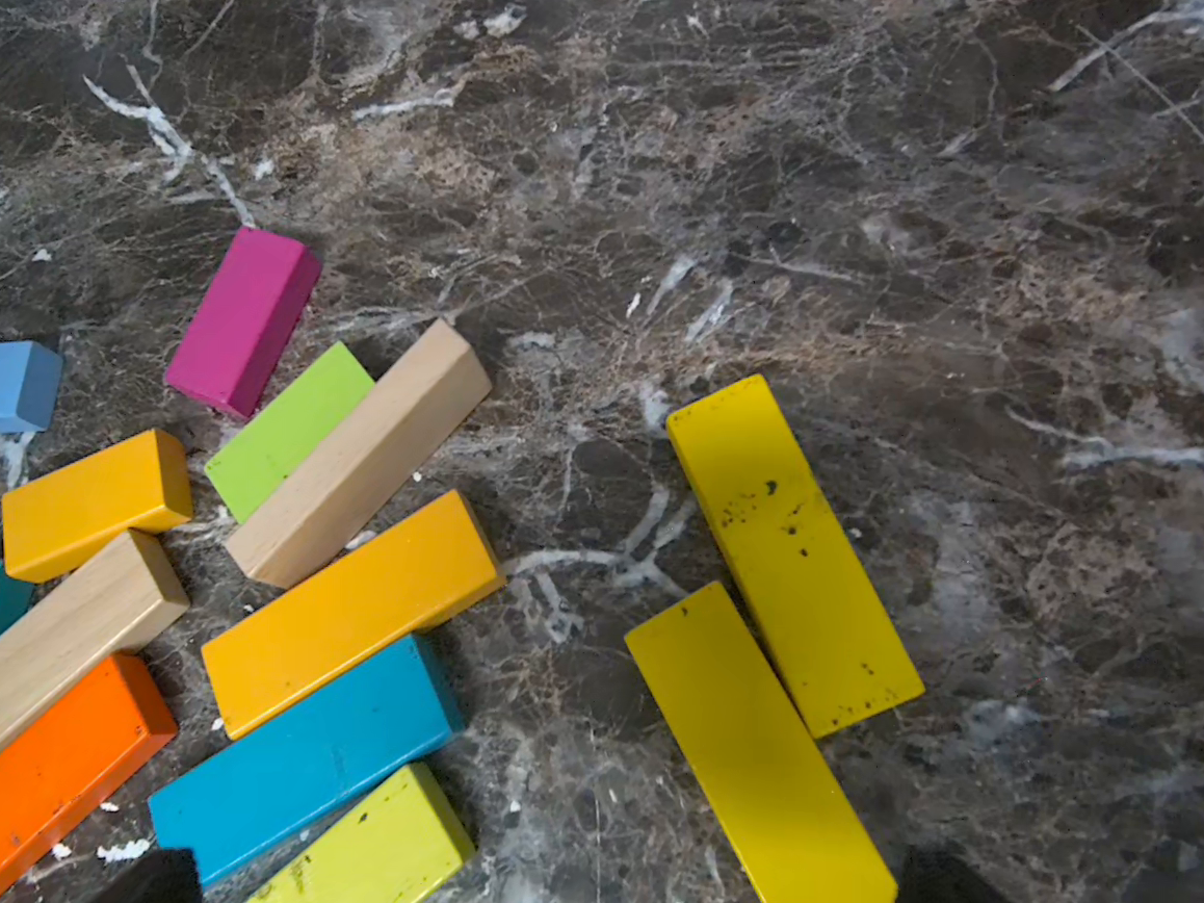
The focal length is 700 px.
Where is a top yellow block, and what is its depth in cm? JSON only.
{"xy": [846, 669], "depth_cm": 17.9}
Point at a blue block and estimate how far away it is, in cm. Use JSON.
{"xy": [382, 717], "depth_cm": 19.9}
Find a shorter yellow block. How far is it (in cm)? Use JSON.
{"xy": [396, 847], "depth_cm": 18.8}
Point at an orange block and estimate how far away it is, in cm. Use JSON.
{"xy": [98, 734], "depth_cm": 21.5}
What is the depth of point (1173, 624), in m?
0.180
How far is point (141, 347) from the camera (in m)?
0.268
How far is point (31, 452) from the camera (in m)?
0.266
